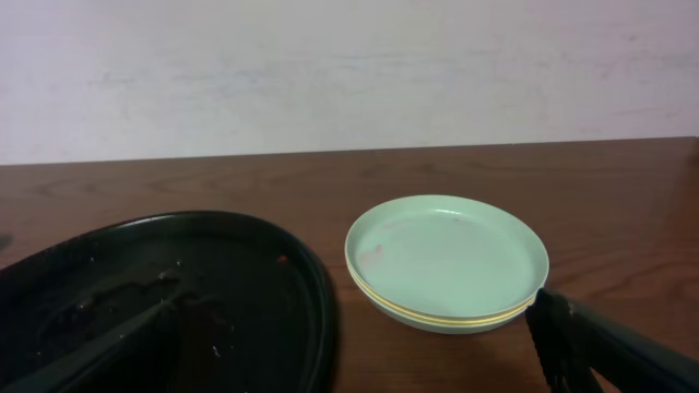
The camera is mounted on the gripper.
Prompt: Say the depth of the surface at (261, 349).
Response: 0.283 m.

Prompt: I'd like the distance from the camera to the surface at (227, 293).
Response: 0.340 m.

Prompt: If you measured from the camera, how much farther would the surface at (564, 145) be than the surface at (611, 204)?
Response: 0.164 m.

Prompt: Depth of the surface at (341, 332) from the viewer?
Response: 0.296 m.

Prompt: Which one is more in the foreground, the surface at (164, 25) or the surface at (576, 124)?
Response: The surface at (164, 25).

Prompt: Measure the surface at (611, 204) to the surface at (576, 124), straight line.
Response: 0.226 m.

